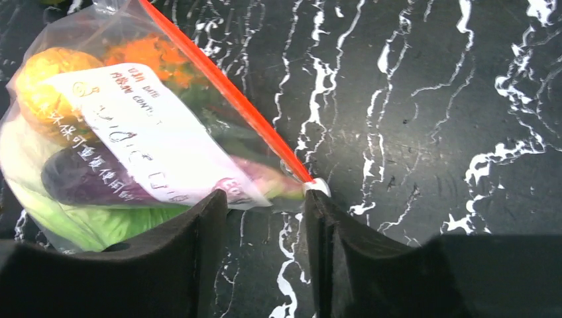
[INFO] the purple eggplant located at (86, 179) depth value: 0.17 m
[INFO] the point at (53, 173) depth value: 0.18 m
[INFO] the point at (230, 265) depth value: 0.29 m
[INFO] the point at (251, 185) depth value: 0.17 m
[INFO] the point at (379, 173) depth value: 0.26 m
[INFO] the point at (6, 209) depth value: 0.36 m
